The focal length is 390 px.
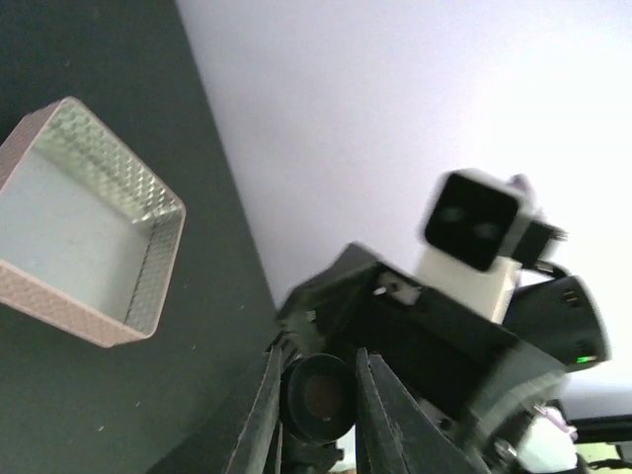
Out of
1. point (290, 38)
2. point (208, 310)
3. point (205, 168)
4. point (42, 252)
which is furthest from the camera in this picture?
point (290, 38)

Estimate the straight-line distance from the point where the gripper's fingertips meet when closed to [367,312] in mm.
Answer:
114

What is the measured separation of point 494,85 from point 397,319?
56.6cm

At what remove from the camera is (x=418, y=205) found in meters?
0.686

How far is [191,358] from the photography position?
1.592ft

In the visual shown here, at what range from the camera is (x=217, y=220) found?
2.038 feet

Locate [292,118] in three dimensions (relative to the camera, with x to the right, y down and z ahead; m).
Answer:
(-0.044, -0.222, 0.705)

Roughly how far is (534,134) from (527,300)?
1.555 ft

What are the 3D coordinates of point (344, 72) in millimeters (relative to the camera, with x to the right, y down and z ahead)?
(47, -290, 670)

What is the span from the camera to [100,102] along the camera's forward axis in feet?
1.444

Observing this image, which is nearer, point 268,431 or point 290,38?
point 268,431

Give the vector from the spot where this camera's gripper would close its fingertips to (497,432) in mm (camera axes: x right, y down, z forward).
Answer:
(73, 45, 60)

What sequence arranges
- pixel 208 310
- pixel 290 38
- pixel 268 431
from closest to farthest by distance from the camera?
pixel 268 431 → pixel 208 310 → pixel 290 38

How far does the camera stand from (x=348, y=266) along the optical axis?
17.9 cm

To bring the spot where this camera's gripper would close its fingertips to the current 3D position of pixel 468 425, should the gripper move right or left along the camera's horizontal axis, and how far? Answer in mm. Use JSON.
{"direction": "right", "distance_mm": 44}

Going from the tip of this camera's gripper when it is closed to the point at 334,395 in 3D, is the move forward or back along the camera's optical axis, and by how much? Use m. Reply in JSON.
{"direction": "back", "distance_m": 0.028}

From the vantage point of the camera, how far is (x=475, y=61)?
619mm

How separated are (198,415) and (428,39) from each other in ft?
2.145

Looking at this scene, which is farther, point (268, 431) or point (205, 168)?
point (205, 168)

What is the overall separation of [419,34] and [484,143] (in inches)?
8.26

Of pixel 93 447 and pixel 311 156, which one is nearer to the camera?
pixel 93 447

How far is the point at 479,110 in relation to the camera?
0.631 m

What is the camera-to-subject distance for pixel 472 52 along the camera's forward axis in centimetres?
61.7

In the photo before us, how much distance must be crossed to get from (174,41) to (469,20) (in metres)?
0.476

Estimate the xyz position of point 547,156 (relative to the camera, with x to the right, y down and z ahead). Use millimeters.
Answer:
(374, -135, 622)

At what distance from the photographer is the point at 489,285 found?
7.59 inches

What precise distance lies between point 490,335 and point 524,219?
0.056 meters
